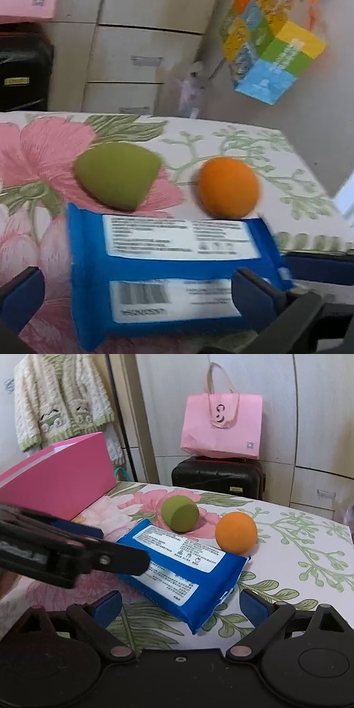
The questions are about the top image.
Operator: How wide does the olive-green teardrop-shaped sponge at column 117, row 175 measure?
a. 2.8 cm b. 1.7 cm c. 4.7 cm d. 1.0 cm
Robot: c
